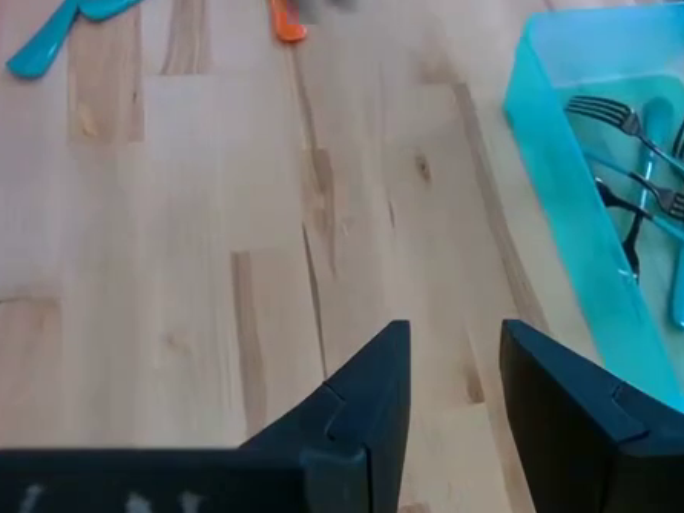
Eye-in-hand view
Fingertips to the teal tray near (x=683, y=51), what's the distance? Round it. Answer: 15 in
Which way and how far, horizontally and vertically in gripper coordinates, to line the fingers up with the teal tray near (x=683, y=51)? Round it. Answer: right 8 in, up 3 in
